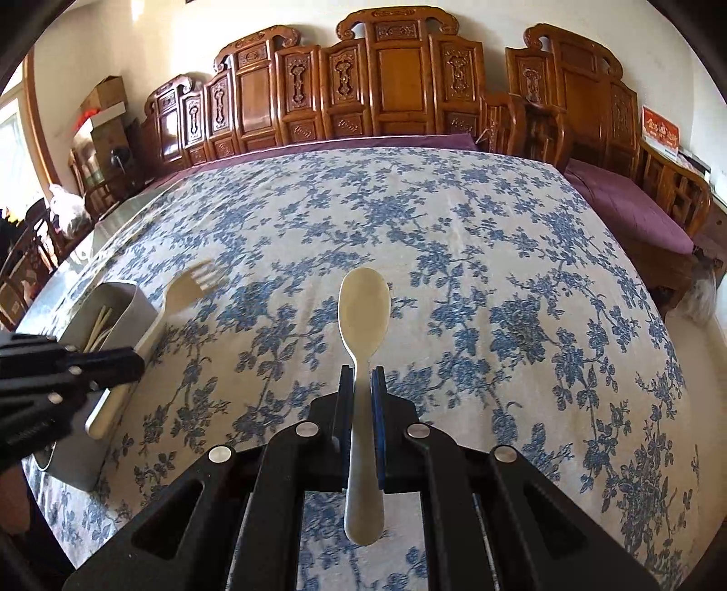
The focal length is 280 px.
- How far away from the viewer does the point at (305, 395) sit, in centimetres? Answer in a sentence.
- The z-distance from the camera to the point at (305, 395) is 17.5 cm.
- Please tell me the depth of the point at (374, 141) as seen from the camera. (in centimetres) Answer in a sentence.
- The distance from the camera to the point at (374, 141) is 93.9 cm.
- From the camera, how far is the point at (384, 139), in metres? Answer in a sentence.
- The estimated depth of the point at (384, 139) from the camera is 0.951 m.
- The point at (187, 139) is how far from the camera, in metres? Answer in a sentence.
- The range from the camera to the point at (187, 139) is 1.215 m.
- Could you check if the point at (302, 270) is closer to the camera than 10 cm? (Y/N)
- N
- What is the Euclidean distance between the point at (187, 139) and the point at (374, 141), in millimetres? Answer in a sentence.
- The actual distance between the point at (187, 139) and the point at (374, 141) is close to 1189 mm.
